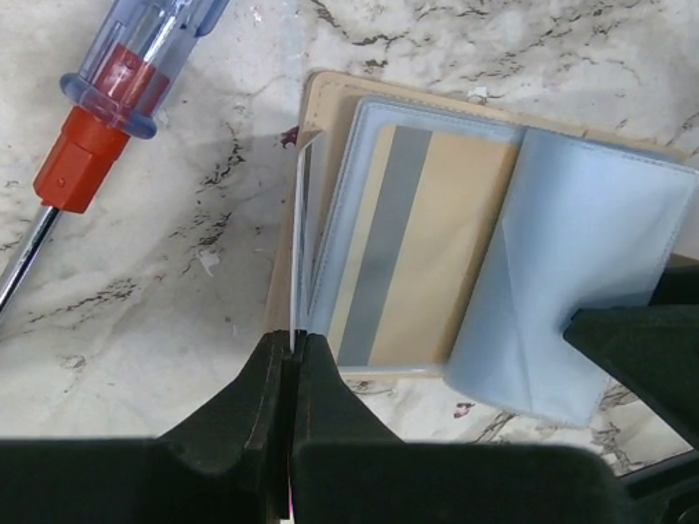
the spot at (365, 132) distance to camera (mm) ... 161
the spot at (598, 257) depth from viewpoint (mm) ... 180
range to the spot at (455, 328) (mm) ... 203
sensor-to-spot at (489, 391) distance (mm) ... 196
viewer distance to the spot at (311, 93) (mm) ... 158
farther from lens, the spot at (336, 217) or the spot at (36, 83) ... spot at (336, 217)
